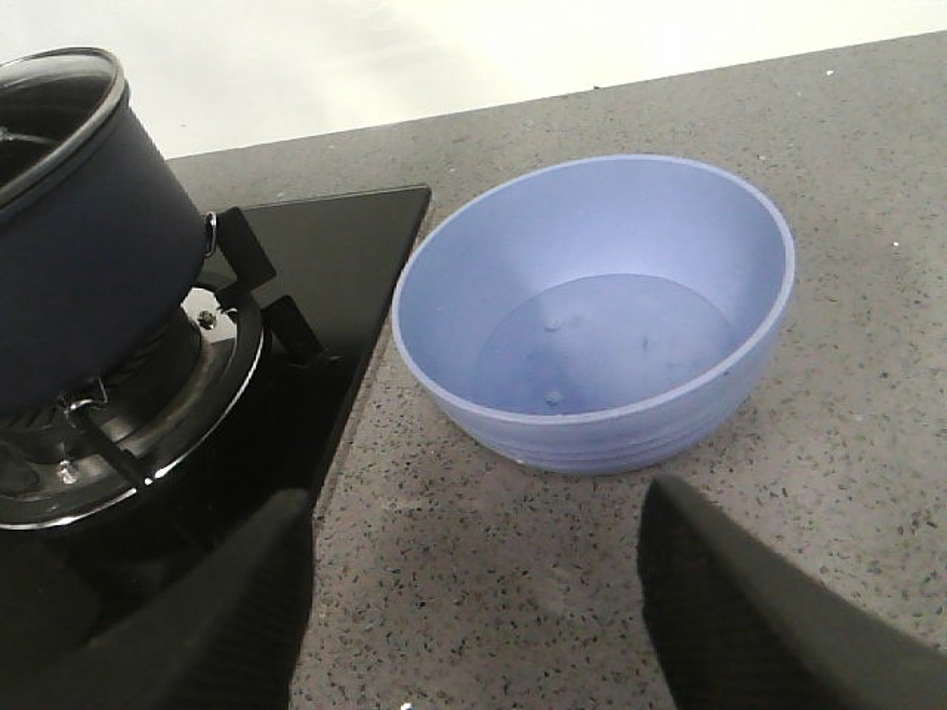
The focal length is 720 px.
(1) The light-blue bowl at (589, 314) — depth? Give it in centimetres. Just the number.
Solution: 34
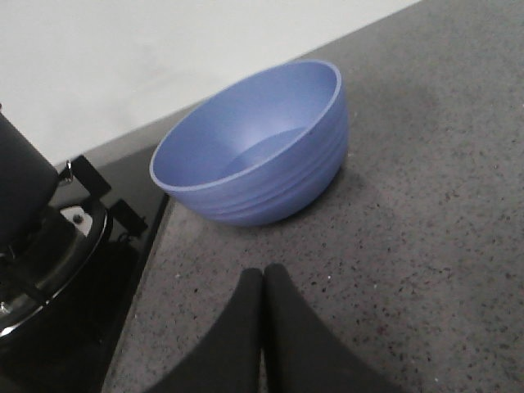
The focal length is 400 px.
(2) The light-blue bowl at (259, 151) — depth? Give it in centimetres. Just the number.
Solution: 35
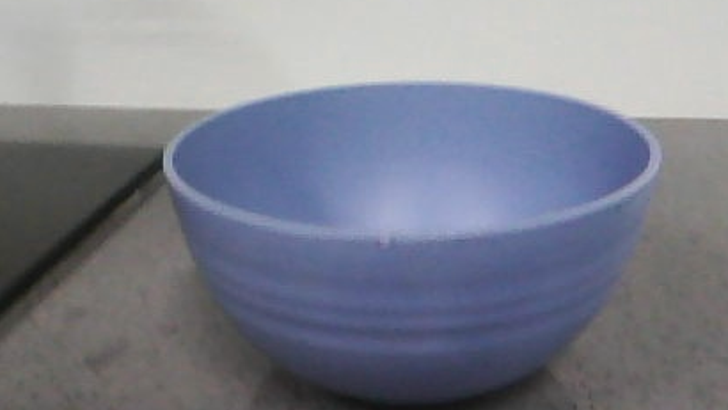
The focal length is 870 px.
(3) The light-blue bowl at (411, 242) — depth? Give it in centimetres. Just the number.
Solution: 20
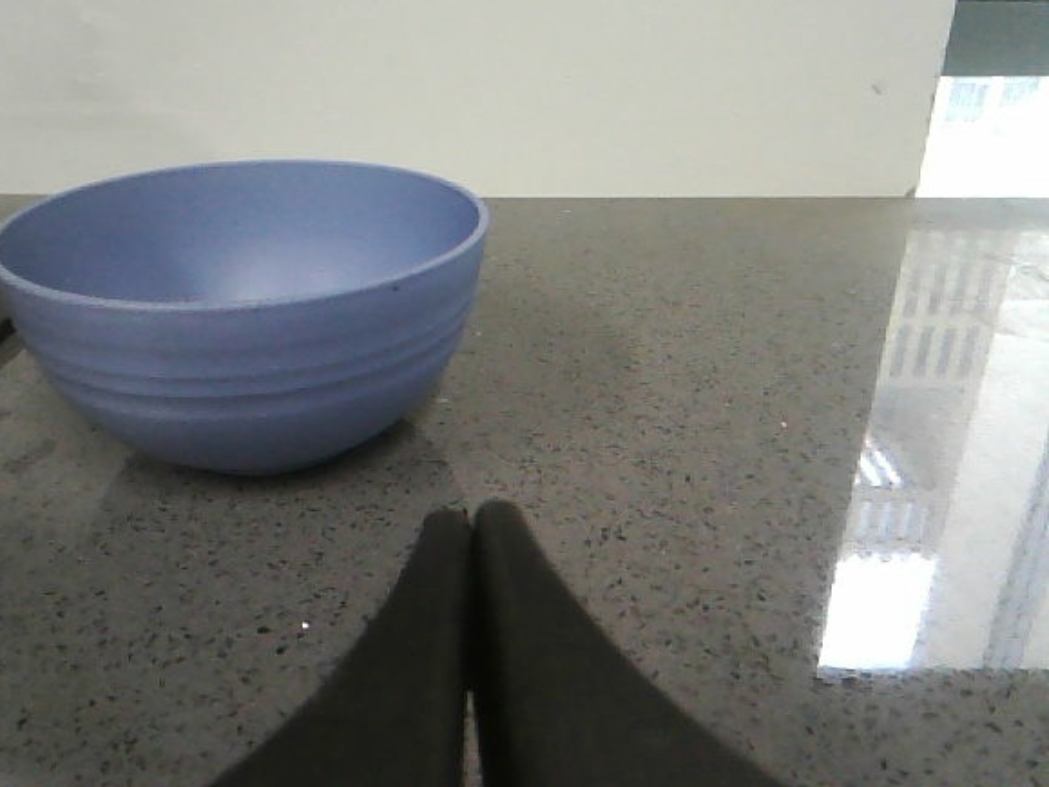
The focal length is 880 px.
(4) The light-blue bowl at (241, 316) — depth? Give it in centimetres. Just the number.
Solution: 21
